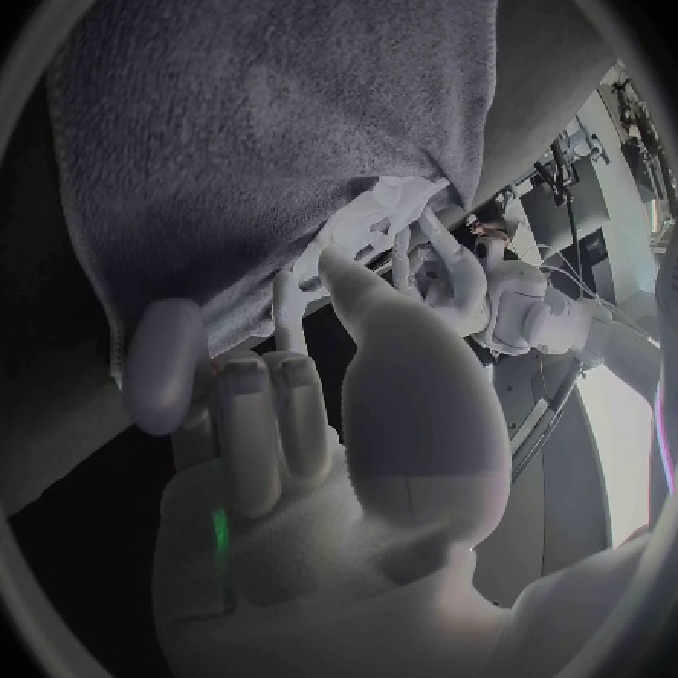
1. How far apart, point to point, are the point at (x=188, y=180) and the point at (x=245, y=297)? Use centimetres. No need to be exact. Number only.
11
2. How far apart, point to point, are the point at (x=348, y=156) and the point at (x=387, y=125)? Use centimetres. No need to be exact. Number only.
2
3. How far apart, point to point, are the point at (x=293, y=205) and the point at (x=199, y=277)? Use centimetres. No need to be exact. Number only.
5
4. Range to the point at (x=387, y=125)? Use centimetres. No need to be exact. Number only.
6
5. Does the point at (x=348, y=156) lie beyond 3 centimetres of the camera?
yes
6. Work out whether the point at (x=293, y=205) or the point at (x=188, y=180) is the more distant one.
point at (x=293, y=205)
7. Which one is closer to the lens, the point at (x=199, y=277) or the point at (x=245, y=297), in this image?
point at (x=199, y=277)
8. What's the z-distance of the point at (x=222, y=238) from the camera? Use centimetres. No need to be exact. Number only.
7
